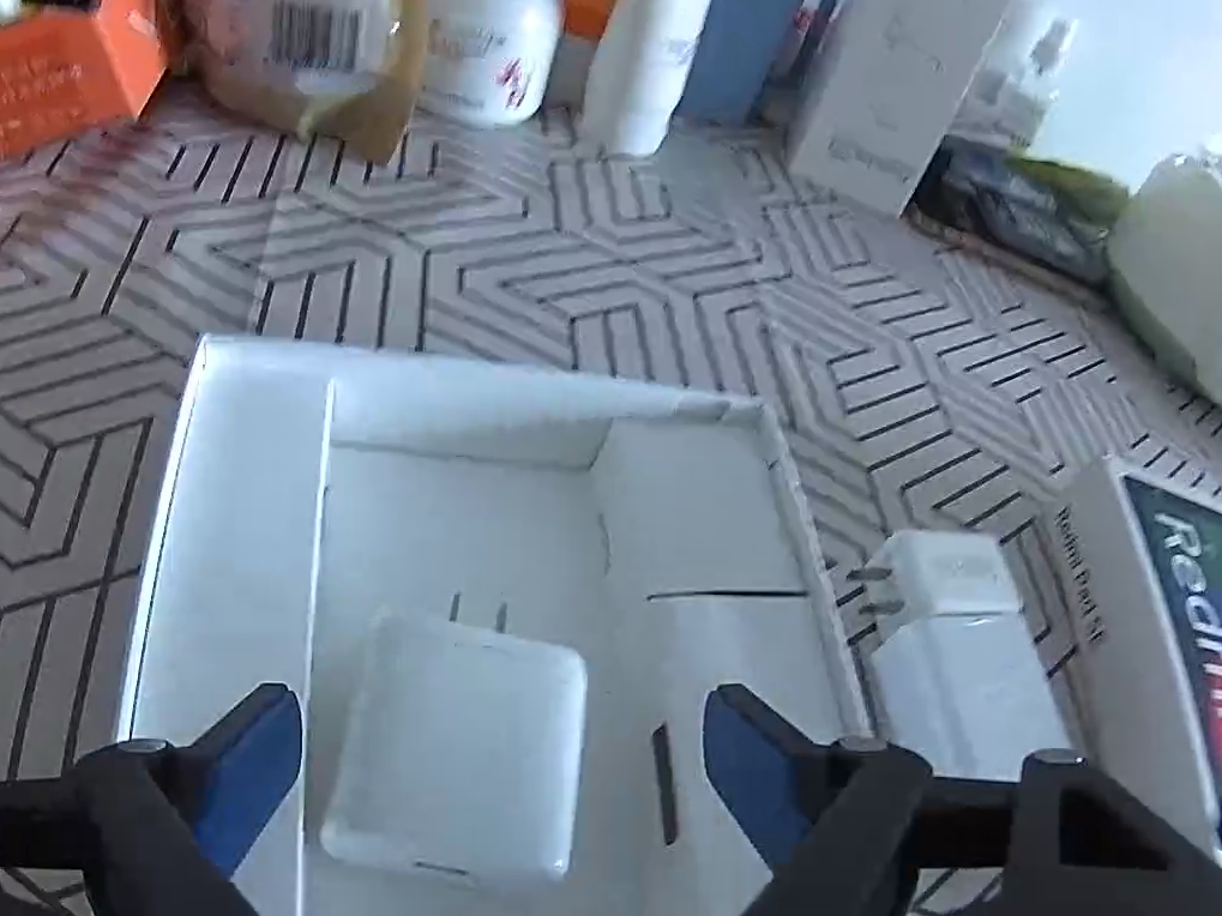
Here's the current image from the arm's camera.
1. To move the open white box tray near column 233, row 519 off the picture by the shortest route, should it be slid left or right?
Left
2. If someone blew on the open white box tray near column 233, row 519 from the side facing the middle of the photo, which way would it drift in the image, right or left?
Left
